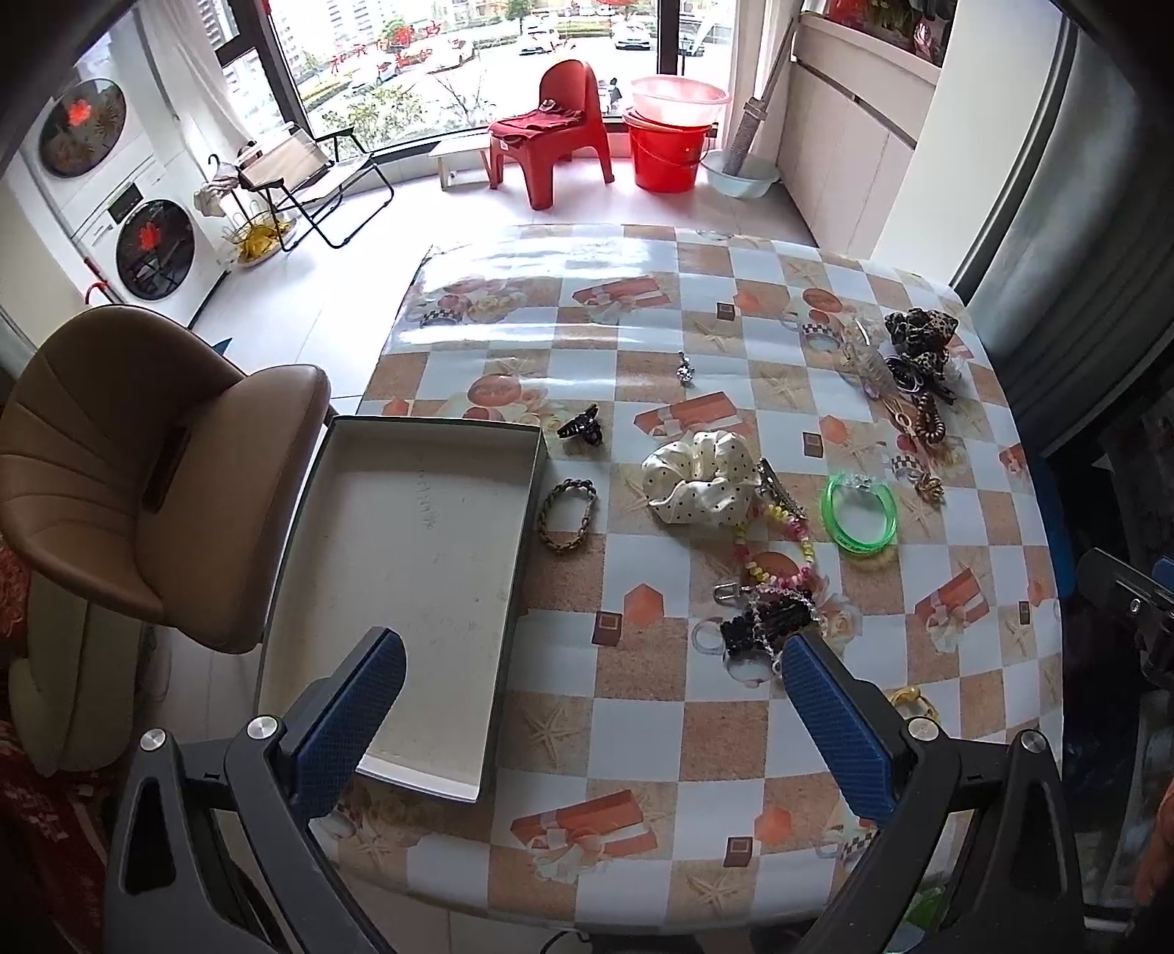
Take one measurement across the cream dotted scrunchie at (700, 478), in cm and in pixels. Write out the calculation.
True size ≈ 8.0 cm
Edges: (693, 525), (712, 430)
Apparent size = √((712 − 693)² + (525 − 430)²) = 97 px
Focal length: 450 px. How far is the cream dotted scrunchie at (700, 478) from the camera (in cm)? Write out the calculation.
Distance from the camera = focal length × true size / apparent size = 450 × 8.0 / 97 = 37.1 cm
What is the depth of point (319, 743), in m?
0.07
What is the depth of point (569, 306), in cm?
46.3
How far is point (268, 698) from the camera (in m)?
0.30
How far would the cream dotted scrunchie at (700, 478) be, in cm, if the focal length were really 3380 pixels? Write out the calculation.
Distance from the camera = focal length × true size / apparent size = 3380 × 8.0 / 97 = 278.8 cm
